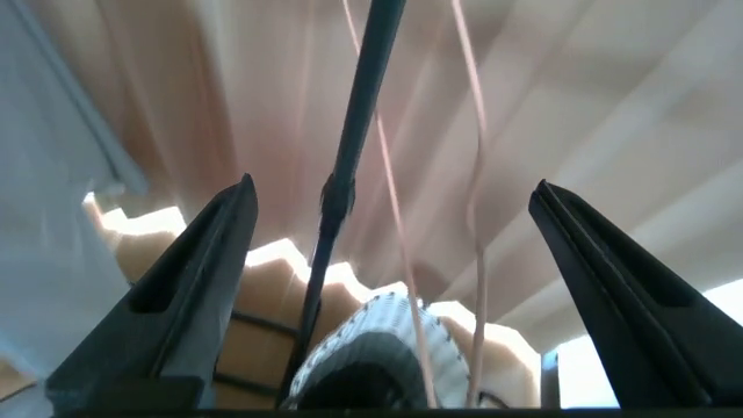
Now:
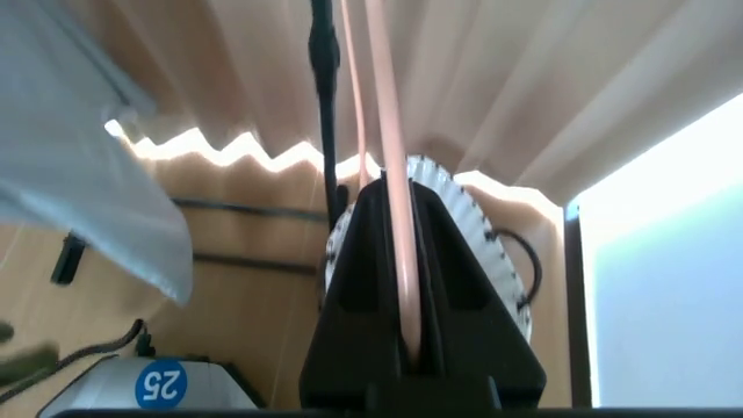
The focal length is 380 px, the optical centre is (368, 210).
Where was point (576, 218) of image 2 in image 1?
[554, 370]
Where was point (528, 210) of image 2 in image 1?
[504, 351]
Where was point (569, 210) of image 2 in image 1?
[547, 359]
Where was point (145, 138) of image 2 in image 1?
[117, 209]
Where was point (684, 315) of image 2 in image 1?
out of view
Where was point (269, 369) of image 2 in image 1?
out of view
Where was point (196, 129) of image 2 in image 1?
[176, 208]
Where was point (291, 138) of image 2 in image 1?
[274, 234]
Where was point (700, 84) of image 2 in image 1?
[690, 271]
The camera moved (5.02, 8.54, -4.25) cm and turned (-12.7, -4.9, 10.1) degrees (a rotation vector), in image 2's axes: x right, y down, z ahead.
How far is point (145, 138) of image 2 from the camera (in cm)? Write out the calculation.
In image 1: (117, 209)
Lens distortion: small
Corrected for the turn = (117, 209) rotated by (12.7, 4.9, -10.1) degrees = (155, 166)
Disparity in y = 166 - 138 = 28 px
Pixels from centre = 166 - 210 = -44 px
Depth = (focal length · move down - pixels from centre · move ahead) / disparity = (380 · 8.54 - (-44) · (-4.25)) / 28 = (3245.2 - 187) / 28 = 3058.2 / 28 = 109.2 cm
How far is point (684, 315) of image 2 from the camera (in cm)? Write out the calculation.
In image 1: out of view, so can't triangulate
Estimated depth ≈ 74.1 cm
